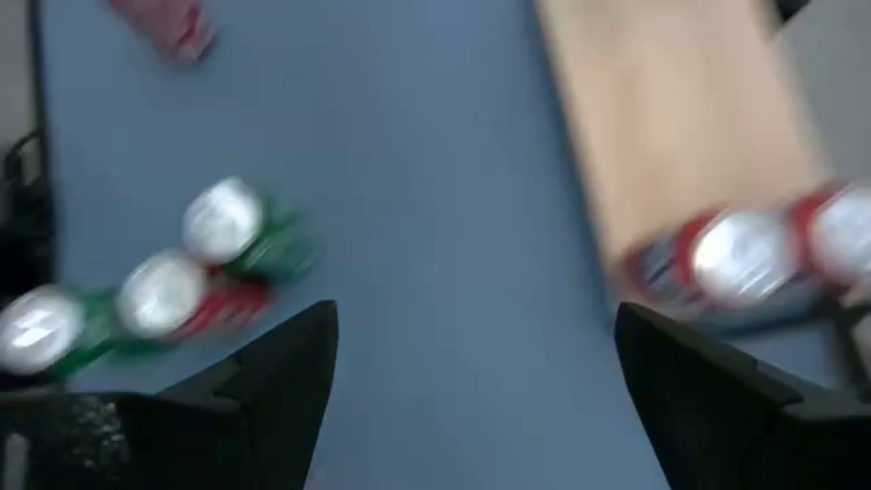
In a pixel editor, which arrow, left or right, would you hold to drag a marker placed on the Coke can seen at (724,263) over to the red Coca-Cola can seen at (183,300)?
left
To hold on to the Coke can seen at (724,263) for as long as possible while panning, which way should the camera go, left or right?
right
